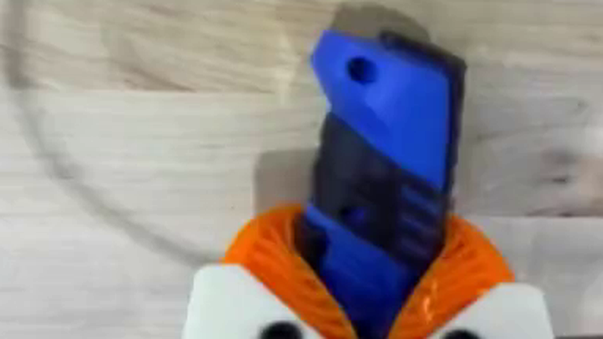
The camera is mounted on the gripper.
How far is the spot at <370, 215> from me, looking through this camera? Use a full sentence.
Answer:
Judging by eye, the spot at <370, 215> is 6.5 in from the camera.
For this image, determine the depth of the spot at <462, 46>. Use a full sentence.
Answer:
The z-distance from the camera to the spot at <462, 46> is 7.1 in.
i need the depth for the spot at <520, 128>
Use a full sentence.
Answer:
The distance between the lens and the spot at <520, 128> is 7.5 in.
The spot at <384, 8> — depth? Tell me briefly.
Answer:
The spot at <384, 8> sits 7.0 in from the camera.
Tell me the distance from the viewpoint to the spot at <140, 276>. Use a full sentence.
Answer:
Measured from the camera, the spot at <140, 276> is 8.6 in away.
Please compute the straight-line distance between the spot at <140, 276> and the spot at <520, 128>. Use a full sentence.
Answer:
The Euclidean distance from the spot at <140, 276> to the spot at <520, 128> measures 5.8 in.
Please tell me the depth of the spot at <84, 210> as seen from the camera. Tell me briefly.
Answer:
The depth of the spot at <84, 210> is 8.2 in.
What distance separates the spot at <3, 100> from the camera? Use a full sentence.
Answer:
The image puts the spot at <3, 100> at a depth of 7.6 in.
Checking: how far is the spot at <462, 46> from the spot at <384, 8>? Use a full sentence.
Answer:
The straight-line distance between the spot at <462, 46> and the spot at <384, 8> is 1.1 in.
